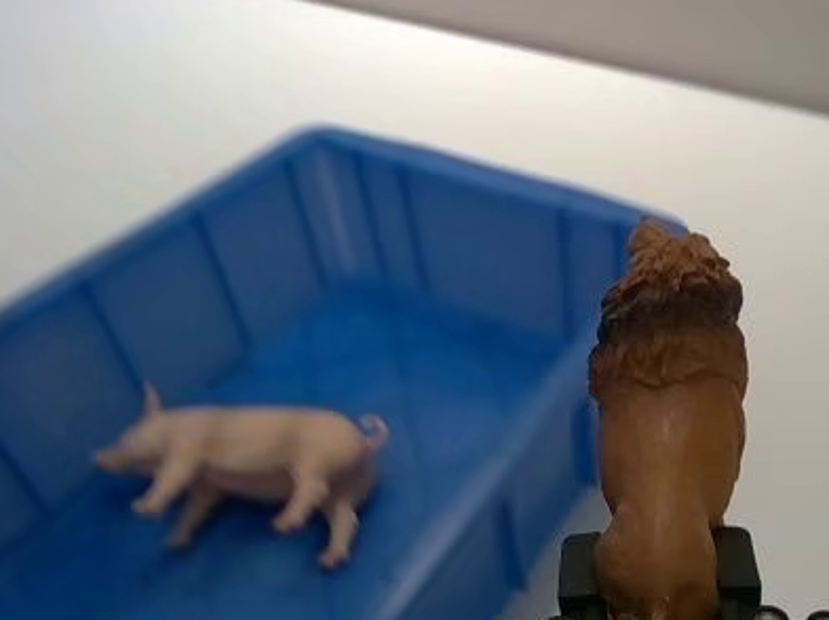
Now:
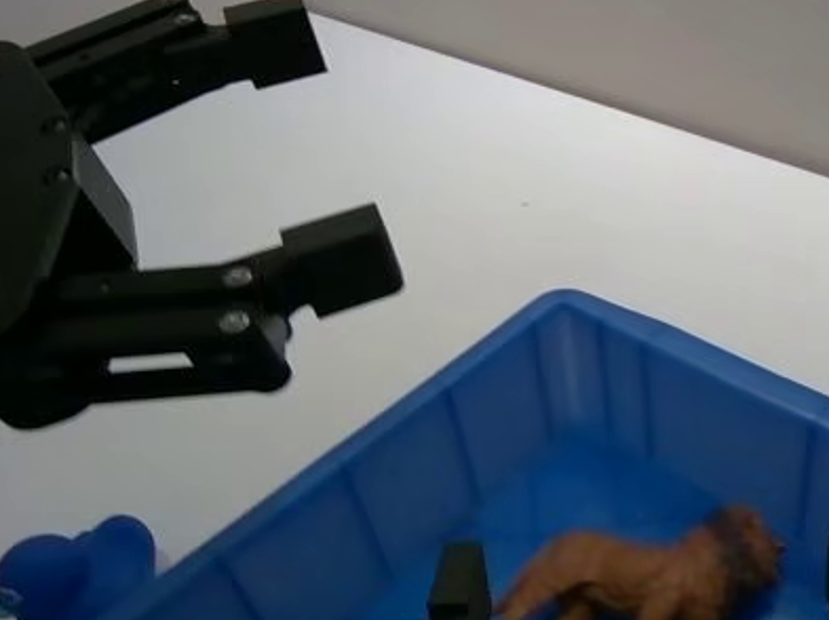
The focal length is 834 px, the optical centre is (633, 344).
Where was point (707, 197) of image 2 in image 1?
[478, 89]
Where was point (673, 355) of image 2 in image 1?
[428, 171]
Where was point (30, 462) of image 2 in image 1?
out of view
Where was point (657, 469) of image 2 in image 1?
[433, 303]
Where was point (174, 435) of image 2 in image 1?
out of view
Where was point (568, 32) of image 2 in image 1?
out of view
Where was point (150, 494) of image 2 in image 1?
out of view
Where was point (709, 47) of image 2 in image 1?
out of view
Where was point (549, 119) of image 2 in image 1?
[315, 34]
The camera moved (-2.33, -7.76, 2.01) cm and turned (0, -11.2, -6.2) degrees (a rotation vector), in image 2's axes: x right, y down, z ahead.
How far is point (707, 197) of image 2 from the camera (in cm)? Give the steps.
Match in image 1: (478, 89)
Lens distortion: small
Corrected for the turn = (478, 89) rotated by (0, 11.2, 6.2) degrees = (670, 86)
Shift in y = 86 - 197 = -111 px
Pixels from centre = 86 - 344 = -258 px
Depth = (focal length * move down - pixels from centre * move ahead) / shift = (834 * (-7.76) - (-258) * 2.01) / (-111) = (-6471.84 - (-518.58)) / (-111) = -5953.26 / (-111) = 53.6 cm
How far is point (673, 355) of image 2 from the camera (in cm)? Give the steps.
Match in image 1: (428, 171)
Lens distortion: small
Corrected for the turn = (428, 171) rotated by (0, 11.2, 6.2) degrees = (614, 164)
Shift in y = 164 - 355 = -191 px
Pixels from centre = 164 - 344 = -180 px
Depth = (focal length * move down - pixels from centre * move ahead) / shift = (834 * (-7.76) - (-180) * 2.01) / (-191) = (-6471.84 - (-361.8)) / (-191) = -6110.04 / (-191) = 32.0 cm
